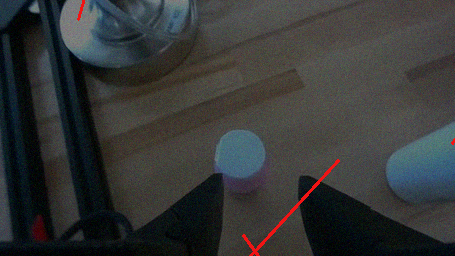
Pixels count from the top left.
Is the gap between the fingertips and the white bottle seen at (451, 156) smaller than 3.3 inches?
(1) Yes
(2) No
2
